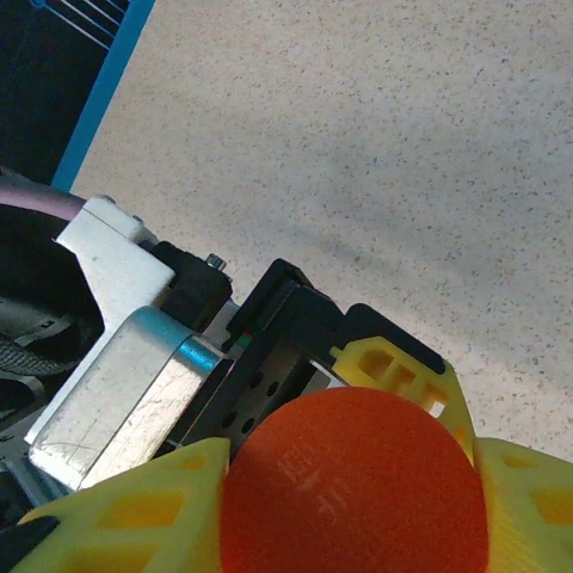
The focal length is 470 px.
Euclidean distance to the orange cap at (351, 482) from fingertips (inches):
0.6
